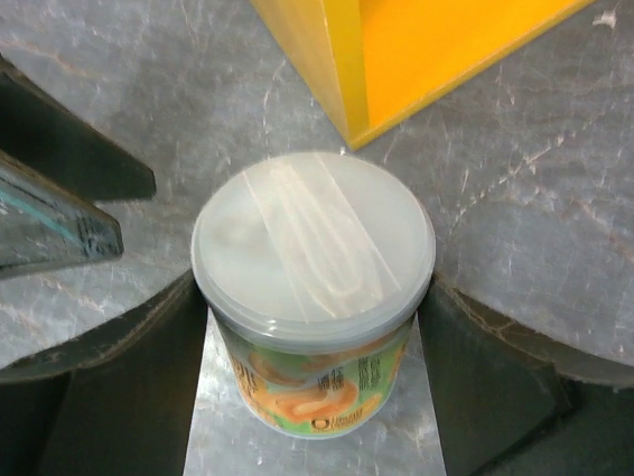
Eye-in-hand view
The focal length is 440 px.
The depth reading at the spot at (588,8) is 9.0 inches.
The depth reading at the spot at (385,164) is 9.1 inches.
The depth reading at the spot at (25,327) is 9.7 inches.
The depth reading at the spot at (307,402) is 5.4 inches.
